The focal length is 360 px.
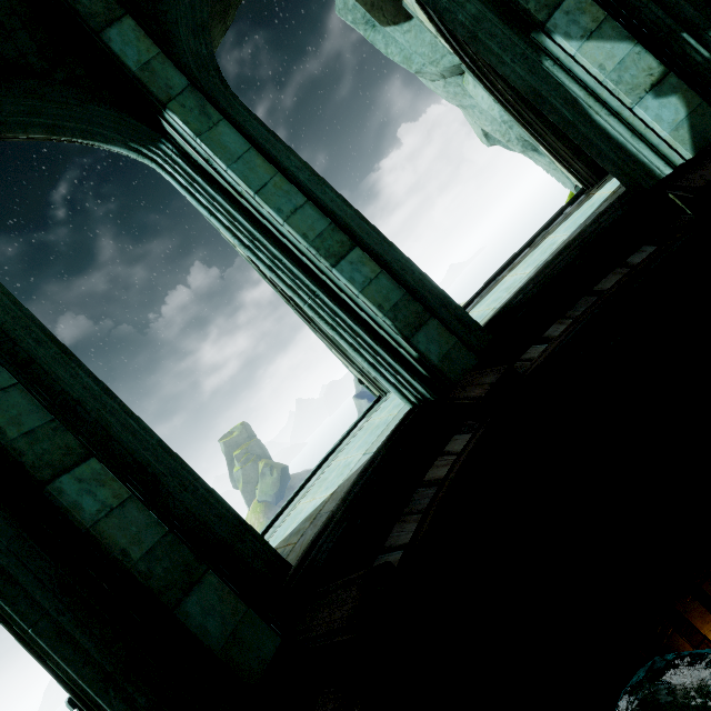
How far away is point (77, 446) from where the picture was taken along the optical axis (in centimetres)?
261

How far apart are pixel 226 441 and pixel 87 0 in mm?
74677

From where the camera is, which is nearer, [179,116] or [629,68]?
[629,68]

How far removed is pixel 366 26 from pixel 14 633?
11412mm

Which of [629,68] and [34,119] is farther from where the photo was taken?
[34,119]

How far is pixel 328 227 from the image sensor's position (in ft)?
13.5

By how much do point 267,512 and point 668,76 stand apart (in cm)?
6874

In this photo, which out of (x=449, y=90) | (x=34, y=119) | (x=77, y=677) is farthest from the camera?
(x=449, y=90)

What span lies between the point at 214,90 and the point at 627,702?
7.45 m

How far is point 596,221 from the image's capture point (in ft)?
13.8

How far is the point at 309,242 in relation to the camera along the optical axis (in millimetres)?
4070

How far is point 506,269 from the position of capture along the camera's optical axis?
773cm

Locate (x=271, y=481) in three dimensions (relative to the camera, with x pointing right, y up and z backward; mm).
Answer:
(-15424, -23188, -65375)

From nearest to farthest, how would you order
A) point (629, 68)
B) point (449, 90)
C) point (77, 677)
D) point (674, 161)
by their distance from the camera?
point (77, 677)
point (629, 68)
point (674, 161)
point (449, 90)

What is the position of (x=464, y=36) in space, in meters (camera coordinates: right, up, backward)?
(1.22, 3.57, -3.97)

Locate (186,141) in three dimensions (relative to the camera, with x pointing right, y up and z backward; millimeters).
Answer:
(-1986, 2507, -4168)

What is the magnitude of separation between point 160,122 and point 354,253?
2876 mm

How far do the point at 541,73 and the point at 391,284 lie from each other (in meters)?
2.71

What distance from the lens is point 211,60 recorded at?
176 inches

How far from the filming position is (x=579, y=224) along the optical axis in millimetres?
5020

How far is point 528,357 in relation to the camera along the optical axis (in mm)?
4359

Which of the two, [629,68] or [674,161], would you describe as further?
[674,161]

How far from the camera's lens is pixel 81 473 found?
252 cm
